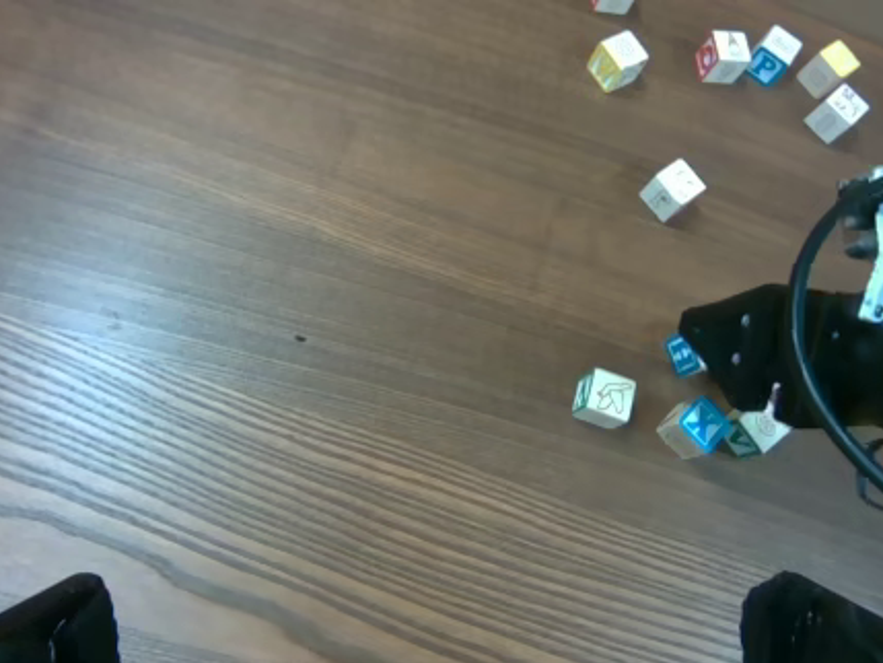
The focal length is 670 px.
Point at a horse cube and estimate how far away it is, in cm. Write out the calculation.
Position in the image: (721, 54)
Edges: (696, 57), (750, 57)
Span in pixels = 750 - 696 = 54 px
True span ≈ 4.2 cm
Distance from the camera = focal length · true span / span in pixels = 670 · 4.2 / 54 = 52.1 cm
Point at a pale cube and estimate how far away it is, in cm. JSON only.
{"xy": [676, 186], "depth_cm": 49.8}
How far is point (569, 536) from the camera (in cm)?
44.0
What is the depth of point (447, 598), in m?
0.416
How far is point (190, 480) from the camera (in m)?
0.407
